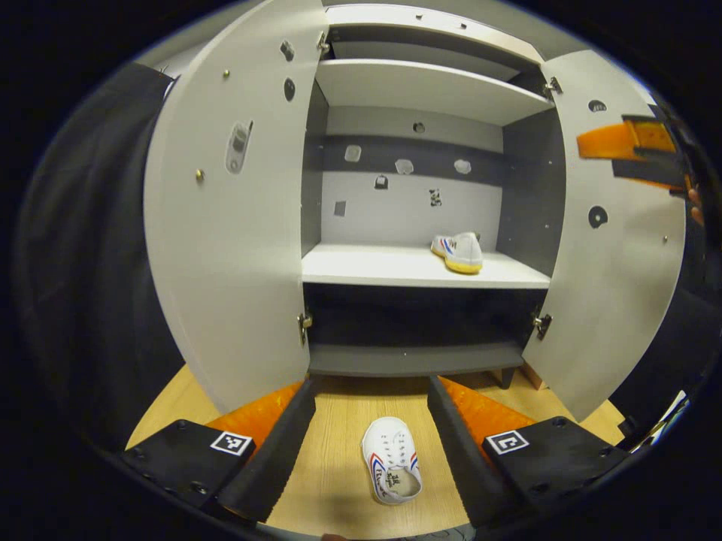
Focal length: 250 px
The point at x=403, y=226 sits 646 mm from the camera.
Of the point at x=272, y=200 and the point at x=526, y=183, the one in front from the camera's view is the point at x=272, y=200.
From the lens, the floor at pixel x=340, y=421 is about 413 mm away.
